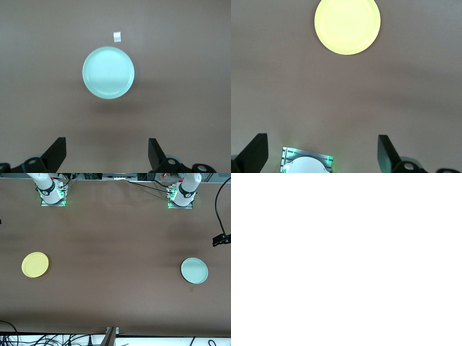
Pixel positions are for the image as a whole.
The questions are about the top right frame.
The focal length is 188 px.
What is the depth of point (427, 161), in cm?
68.5
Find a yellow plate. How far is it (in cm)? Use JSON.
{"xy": [347, 20], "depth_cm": 53.9}
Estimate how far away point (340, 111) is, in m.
0.64
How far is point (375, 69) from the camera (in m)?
0.58
